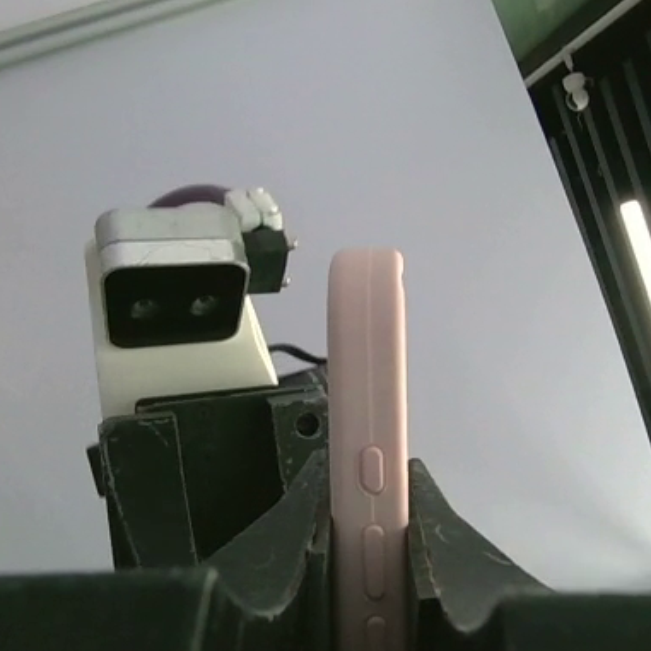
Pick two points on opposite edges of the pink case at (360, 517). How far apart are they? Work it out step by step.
Actual size ≈ 1.1 cm
Edge pixels: (334, 518), (407, 517)
Size in pixels = sqrt((407 - 334)^2 + (518 - 517)^2) = 73 px
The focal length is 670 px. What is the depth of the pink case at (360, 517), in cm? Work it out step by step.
Depth = focal length * actual size / size in pixels = 670 * 1.1 / 73 = 10.1 cm
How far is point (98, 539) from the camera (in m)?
0.833
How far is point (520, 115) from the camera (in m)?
0.924
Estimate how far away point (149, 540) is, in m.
0.190
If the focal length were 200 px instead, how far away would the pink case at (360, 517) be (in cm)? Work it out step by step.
Depth = focal length * actual size / size in pixels = 200 * 1.1 / 73 = 3.0 cm
